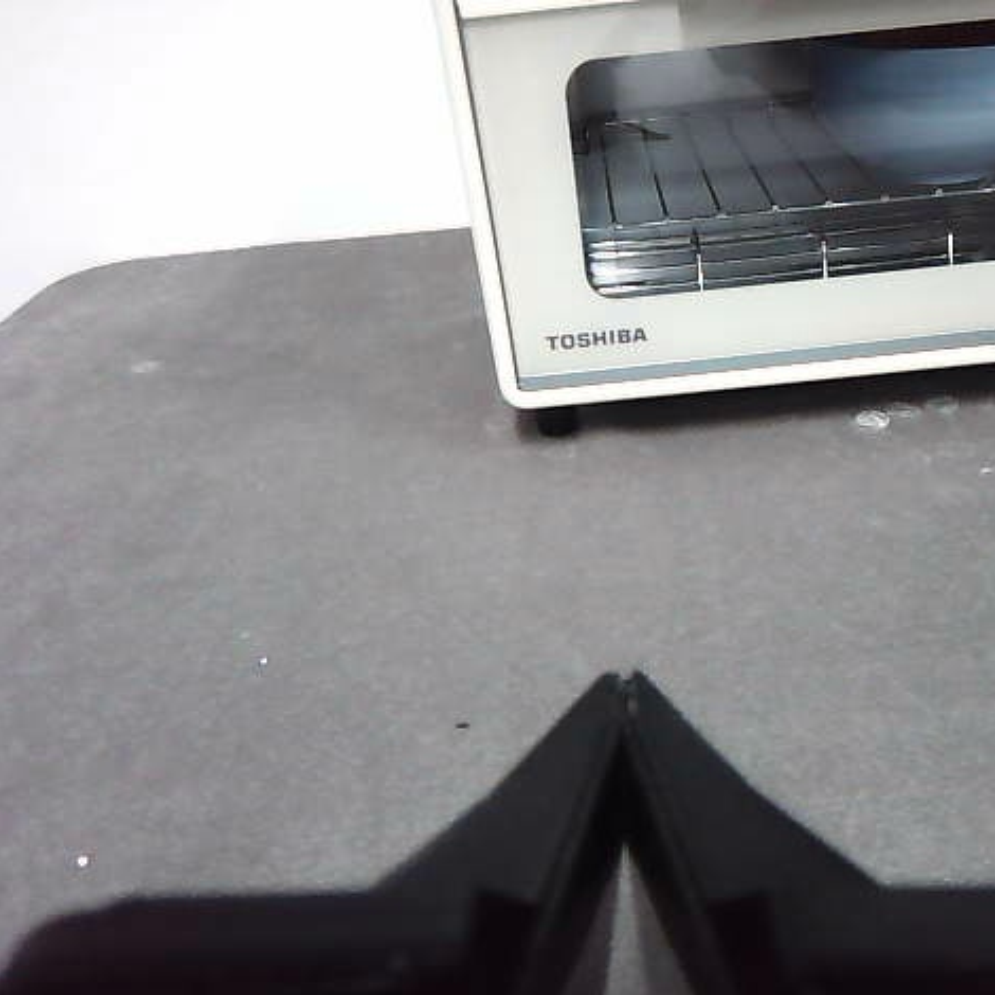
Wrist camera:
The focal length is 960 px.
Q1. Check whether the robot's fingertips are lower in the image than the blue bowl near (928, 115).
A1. yes

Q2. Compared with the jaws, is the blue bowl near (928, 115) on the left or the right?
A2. right

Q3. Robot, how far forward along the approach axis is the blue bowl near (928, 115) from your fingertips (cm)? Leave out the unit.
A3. 27.8

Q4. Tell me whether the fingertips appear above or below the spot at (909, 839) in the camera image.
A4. above

